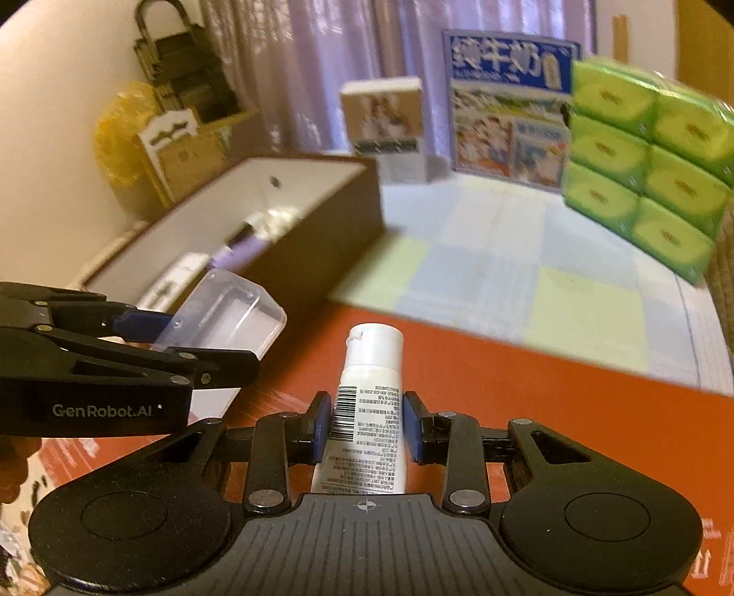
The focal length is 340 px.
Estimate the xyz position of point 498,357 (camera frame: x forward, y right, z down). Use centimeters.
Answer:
(32.0, 12.8, 4.0)

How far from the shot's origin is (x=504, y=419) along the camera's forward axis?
10.78 inches

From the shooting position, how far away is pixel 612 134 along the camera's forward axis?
1.094 ft

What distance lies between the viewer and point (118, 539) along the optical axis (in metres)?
0.04

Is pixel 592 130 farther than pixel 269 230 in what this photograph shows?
No

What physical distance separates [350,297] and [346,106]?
332 mm

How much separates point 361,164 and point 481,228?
193mm

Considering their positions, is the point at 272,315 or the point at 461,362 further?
the point at 461,362

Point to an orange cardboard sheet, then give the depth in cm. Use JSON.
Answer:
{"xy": [573, 413], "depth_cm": 26.3}

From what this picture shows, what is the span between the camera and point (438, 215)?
0.50 m

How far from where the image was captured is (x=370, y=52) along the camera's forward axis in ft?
3.85

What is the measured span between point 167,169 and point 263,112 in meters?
0.73

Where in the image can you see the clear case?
(225, 317)

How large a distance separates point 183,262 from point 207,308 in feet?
1.07

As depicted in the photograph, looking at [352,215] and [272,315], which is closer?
[272,315]

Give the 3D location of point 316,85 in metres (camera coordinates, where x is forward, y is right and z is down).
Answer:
(1.399, -0.257, -1.138)

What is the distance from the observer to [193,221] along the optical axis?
45.5 centimetres

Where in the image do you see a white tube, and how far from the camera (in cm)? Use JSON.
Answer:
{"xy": [367, 413], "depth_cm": 13.0}

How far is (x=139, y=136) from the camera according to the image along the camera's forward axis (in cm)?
104.3

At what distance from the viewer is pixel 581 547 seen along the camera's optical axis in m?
0.04
